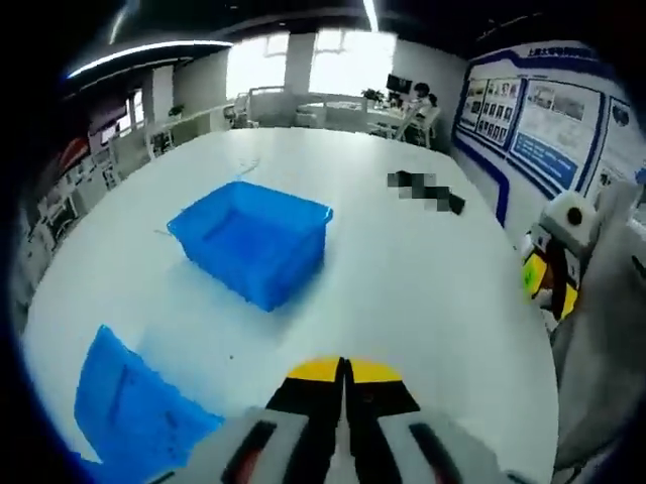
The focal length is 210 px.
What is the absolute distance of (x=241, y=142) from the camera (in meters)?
0.601

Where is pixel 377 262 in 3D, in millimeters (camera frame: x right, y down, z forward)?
(46, 1, 251)

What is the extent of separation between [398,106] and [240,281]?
3037 mm

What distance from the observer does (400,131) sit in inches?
49.53

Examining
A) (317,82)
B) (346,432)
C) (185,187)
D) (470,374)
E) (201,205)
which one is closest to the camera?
(346,432)

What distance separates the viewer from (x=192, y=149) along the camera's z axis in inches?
23.11

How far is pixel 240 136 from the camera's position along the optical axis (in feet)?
2.202

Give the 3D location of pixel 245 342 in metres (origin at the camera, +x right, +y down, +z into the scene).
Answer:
(-0.083, 0.072, 0.169)

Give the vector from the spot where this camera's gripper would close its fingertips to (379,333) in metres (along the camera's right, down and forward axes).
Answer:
(0.040, 0.016, 0.063)

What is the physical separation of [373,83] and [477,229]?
14.403ft

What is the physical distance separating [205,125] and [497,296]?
4.343 meters

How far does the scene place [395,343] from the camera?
0.593 feet

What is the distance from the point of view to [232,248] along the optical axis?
0.792 ft

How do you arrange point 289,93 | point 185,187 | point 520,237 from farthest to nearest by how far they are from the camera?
point 289,93
point 520,237
point 185,187

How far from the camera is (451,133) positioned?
332.6 centimetres

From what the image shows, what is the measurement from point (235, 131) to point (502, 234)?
3.484 ft

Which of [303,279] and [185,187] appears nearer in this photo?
[303,279]

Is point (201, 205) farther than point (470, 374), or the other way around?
point (201, 205)

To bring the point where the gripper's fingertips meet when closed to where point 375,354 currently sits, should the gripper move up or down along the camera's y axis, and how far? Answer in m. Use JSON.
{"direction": "down", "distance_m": 0.031}

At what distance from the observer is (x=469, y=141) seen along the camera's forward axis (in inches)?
101.36

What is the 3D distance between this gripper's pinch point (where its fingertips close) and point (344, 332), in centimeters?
6.4

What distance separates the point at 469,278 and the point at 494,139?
9.690 feet

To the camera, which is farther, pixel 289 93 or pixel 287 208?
pixel 289 93

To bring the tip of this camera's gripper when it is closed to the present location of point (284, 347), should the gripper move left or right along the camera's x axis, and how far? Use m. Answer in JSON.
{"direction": "left", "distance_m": 0.045}

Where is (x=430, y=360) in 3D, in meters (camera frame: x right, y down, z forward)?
(0.085, 0.092, 0.169)

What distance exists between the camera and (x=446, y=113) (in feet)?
10.256

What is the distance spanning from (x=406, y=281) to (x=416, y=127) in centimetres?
263.0
